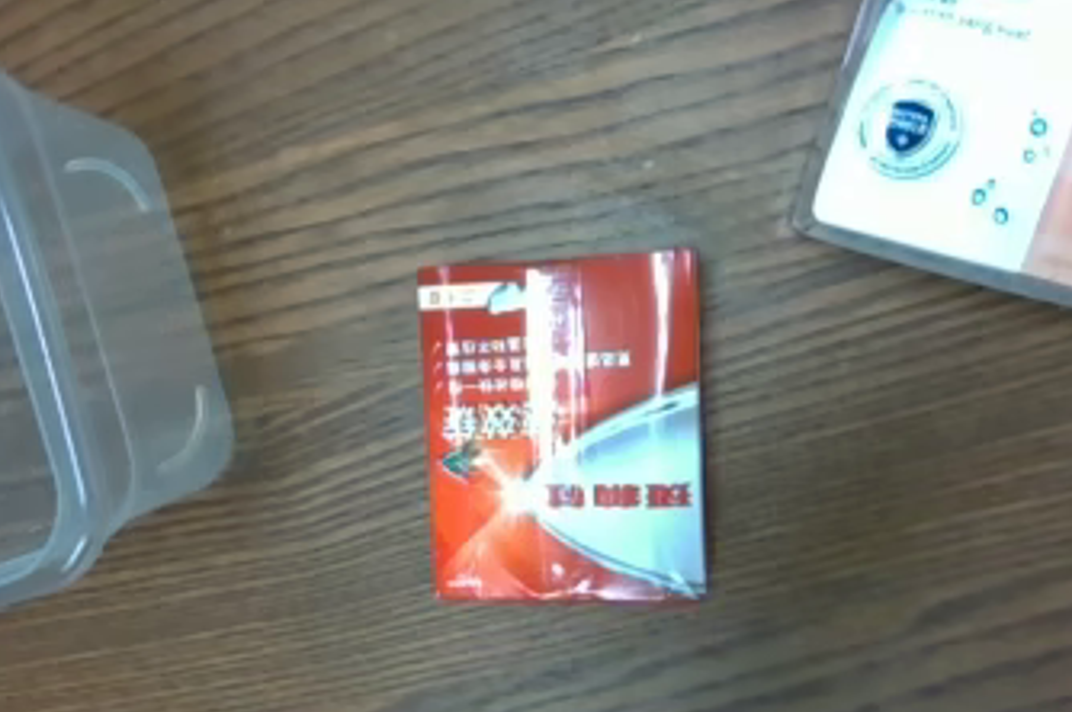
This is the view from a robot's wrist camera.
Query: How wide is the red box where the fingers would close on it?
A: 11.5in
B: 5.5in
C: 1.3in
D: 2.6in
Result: D: 2.6in
